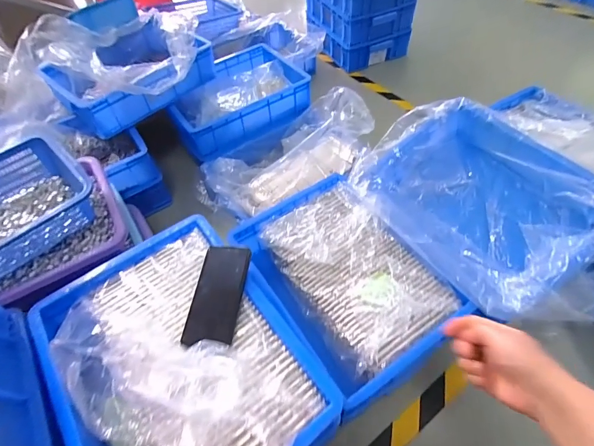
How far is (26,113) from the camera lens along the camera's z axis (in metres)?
1.038

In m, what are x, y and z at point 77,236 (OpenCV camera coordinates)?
(-0.424, 0.026, 0.676)

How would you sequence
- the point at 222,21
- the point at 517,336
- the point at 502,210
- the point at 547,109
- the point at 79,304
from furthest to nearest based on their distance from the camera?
1. the point at 222,21
2. the point at 547,109
3. the point at 502,210
4. the point at 79,304
5. the point at 517,336

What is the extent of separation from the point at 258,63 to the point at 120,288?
938mm

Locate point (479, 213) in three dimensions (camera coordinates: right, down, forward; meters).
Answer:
(0.399, -0.021, 0.766)

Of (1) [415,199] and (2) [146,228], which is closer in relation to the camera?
(1) [415,199]

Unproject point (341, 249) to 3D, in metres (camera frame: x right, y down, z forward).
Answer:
(0.090, 0.054, 0.714)

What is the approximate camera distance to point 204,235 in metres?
0.626

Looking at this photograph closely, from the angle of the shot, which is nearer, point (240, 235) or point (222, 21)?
point (240, 235)

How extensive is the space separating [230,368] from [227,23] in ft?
4.880

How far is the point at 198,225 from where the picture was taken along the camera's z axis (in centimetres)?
63.3

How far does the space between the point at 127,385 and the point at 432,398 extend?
0.583 m

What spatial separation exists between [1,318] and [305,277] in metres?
0.488

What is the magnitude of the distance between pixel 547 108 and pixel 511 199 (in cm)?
38.5

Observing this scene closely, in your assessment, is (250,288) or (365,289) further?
(365,289)

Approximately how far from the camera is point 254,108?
1.033m

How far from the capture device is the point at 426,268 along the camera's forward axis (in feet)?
2.206

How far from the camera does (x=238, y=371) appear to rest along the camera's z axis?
1.550 ft

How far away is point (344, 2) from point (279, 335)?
127.5cm

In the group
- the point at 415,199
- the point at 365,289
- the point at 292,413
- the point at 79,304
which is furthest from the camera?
the point at 415,199

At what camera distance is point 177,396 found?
1.409 ft

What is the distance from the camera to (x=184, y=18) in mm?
989

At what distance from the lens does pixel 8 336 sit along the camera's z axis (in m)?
0.500
